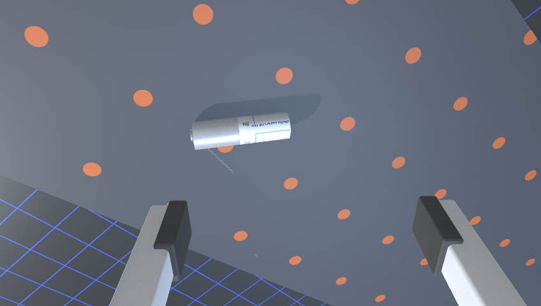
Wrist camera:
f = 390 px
Point (415, 70) is the target. How far do I shift sideways and vertically to align? Measure in meters. Just the number. Positive means right and up.
(+0.069, +0.018)
How far across, left or right, is the battery seen at (240, 130) from the jaws? Measure in meters. Just the number. Count right as positive.
-0.025
left or right for point (203, 6)
left
